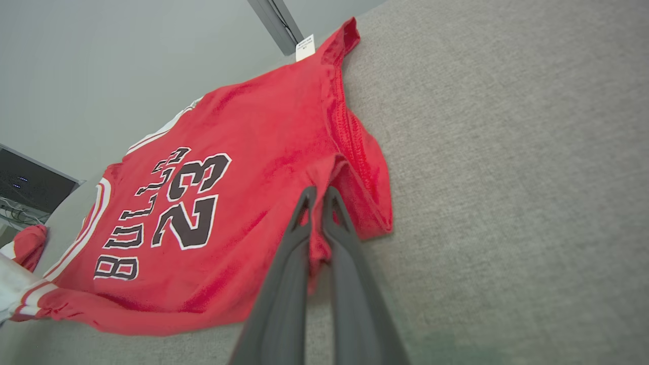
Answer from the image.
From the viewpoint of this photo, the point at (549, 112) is 0.125 metres away.
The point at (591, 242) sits 0.093 metres from the camera.
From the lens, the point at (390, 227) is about 0.130 metres away.
